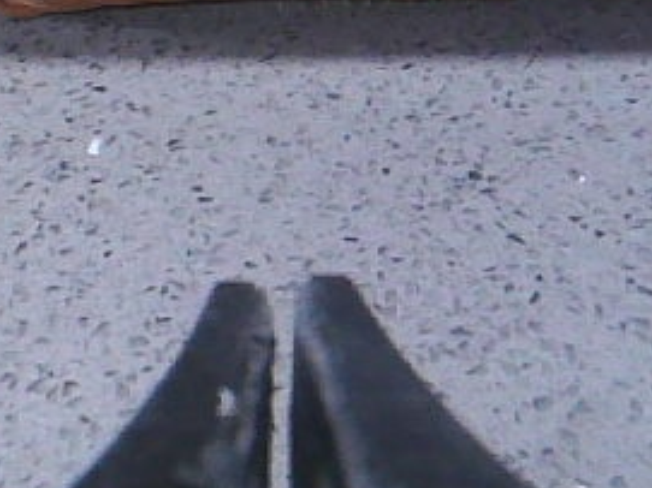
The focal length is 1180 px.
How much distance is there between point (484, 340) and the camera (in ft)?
0.599

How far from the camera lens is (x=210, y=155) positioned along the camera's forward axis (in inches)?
8.42

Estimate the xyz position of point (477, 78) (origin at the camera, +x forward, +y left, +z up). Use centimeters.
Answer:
(23.4, -3.0, 3.3)

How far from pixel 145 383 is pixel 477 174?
0.236 ft

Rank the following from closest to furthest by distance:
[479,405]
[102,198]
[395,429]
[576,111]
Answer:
1. [395,429]
2. [479,405]
3. [102,198]
4. [576,111]

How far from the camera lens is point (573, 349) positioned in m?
0.182

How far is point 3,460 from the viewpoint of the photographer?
0.540 feet

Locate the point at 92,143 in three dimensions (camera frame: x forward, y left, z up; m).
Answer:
(0.216, 0.043, 0.018)

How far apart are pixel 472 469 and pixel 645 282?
0.121 metres

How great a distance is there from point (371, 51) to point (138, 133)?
0.053 meters

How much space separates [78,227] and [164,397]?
0.116 m

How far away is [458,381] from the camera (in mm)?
177

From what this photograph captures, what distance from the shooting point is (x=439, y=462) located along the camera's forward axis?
8.0 centimetres

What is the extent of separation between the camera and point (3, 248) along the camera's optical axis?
7.66 inches

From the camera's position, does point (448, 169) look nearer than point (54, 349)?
No

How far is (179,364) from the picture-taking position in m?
0.094

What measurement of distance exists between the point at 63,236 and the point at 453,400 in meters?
0.069

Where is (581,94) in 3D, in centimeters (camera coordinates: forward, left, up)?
(23.0, -4.9, 2.9)

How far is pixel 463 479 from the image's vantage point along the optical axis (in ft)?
0.257

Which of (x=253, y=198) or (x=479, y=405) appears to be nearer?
(x=479, y=405)

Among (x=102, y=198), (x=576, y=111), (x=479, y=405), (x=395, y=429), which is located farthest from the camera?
(x=576, y=111)

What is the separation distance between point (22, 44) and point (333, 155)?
0.073m

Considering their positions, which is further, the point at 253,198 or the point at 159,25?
the point at 159,25
